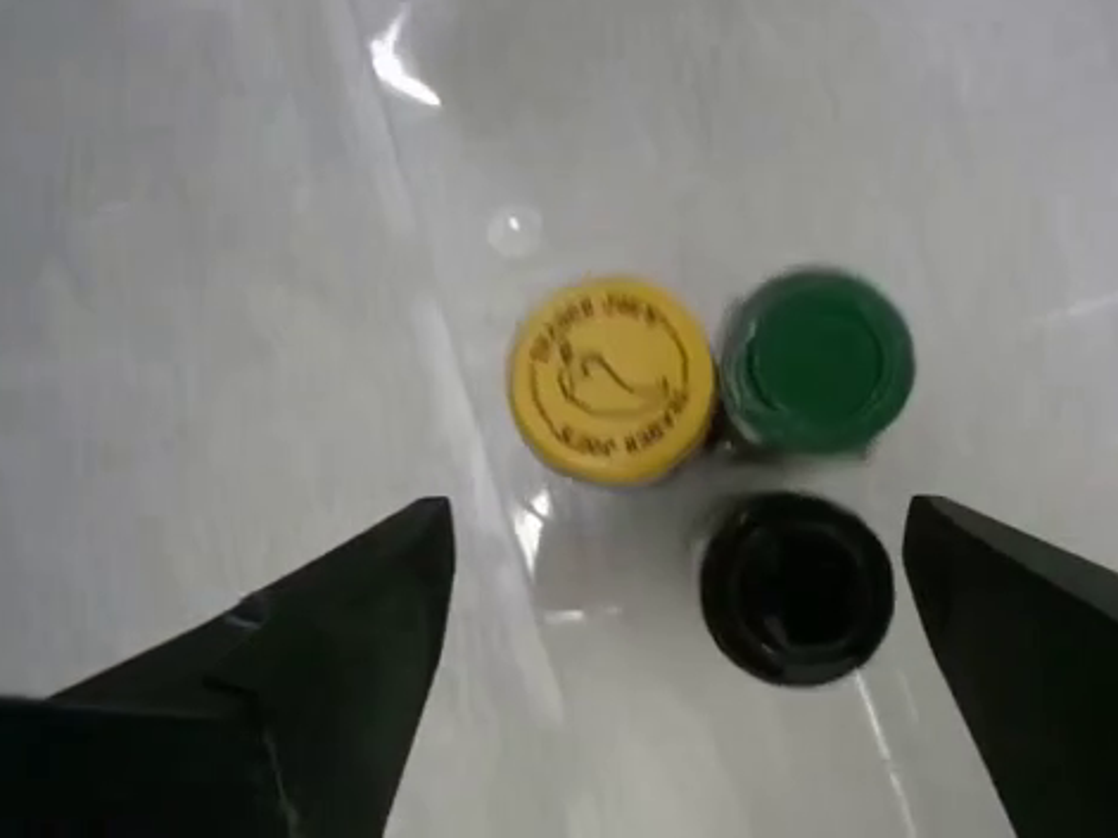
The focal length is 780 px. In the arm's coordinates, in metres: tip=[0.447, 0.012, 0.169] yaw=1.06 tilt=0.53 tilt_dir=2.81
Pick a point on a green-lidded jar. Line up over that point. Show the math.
Green-lidded jar: pixel (815, 362)
Going straight down, the gripper lands at: (700, 538)
Gap right in the picture ~ 0.028 m
Gap up in the picture ~ 0.041 m
Picture right, in the arm's axes = (cos(yaw), sin(yaw)) = (cos(1.06), sin(1.06)) = (0.489, 0.872)
Picture up, in the arm's axes = (-sin(yaw), cos(yaw)) = (-0.872, 0.489)
Move = gap right * picture right + gap up * picture up = 0.028 * (0.489, 0.872) + 0.041 * (-0.872, 0.489) = (-0.022, 0.044) m
New position = tip + move = (0.447, 0.012) + (-0.022, 0.044) = (0.425, 0.056) m
Distance to move = sqrt((-0.022)**2 + 0.044**2) = 0.049 m
Lined up to begin with (within 0.02 m)? 0.049 >= 0.02, so no
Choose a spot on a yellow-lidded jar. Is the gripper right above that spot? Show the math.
Yellow-lidded jar: pixel (613, 378)
Going straight down, the gripper lands at: (700, 538)
Gap right in the picture ~ -0.020 m
Gap up in the picture ~ 0.037 m
Picture right, in the arm's axes = (cos(yaw), sin(yaw)) = (cos(1.06), sin(1.06)) = (0.489, 0.872)
Picture up, in the arm's axes = (-sin(yaw), cos(yaw)) = (-0.872, 0.489)
Move = gap right * picture right + gap up * picture up = -0.020 * (0.489, 0.872) + 0.037 * (-0.872, 0.489) = (-0.042, 0.001) m
New position = tip + move = (0.447, 0.012) + (-0.042, 0.001) = (0.405, 0.013) m
Distance to move = sqrt((-0.042)**2 + 0.001**2) = 0.042 m
Lined up (within 0.02 m)? 0.042 >= 0.02, so no
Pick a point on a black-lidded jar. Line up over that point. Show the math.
Black-lidded jar: pixel (796, 587)
Going straight down, the gripper lands at: (700, 538)
Gap right in the picture ~ 0.022 m
Gap up in the picture ~ -0.011 m
Picture right, in the arm's axes = (cos(yaw), sin(yaw)) = (cos(1.06), sin(1.06)) = (0.489, 0.872)
Picture up, in the arm's axes = (-sin(yaw), cos(yaw)) = (-0.872, 0.489)
Move = gap right * picture right + gap up * picture up = 0.022 * (0.489, 0.872) + (-0.011) * (-0.872, 0.489) = (0.020, 0.014) m
New position = tip + move = (0.447, 0.012) + (0.020, 0.014) = (0.467, 0.026) m
Distance to move = sqrt(0.020**2 + 0.014**2) = 0.024 m
Lined up to begin with (within 0.02 m)? 0.024 >= 0.02, so no
